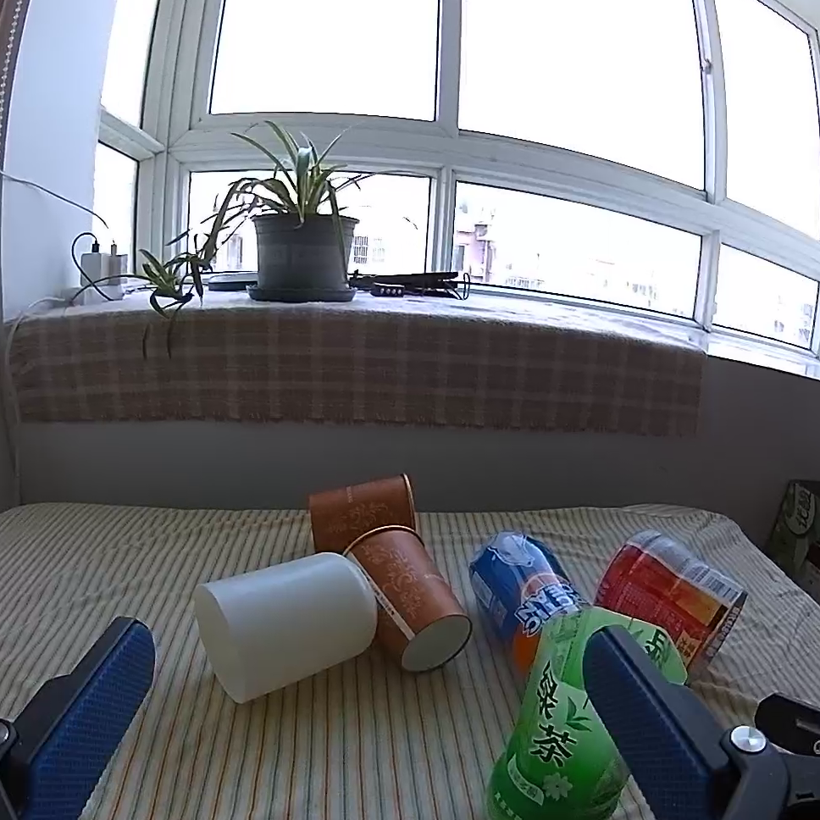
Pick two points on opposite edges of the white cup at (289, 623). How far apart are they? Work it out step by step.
Actual size ~ 6.7 cm
Opposite edges: (269, 566), (308, 675)
Size in the image = sqrt((308 - 269)**2 + (675 - 566)**2) = 116 px
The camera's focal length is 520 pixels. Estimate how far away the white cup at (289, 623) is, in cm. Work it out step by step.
Depth = focal length * actual size / size in the image = 520 * 6.7 / 116 = 30.0 cm
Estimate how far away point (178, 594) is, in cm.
38.0
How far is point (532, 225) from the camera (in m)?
1.251
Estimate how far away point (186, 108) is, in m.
1.010
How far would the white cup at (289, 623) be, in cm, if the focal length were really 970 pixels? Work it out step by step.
Depth = focal length * actual size / size in the image = 970 * 6.7 / 116 = 56.0 cm
